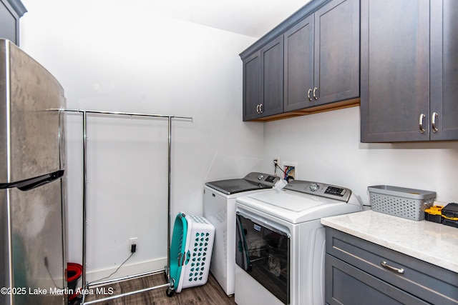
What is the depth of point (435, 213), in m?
1.353
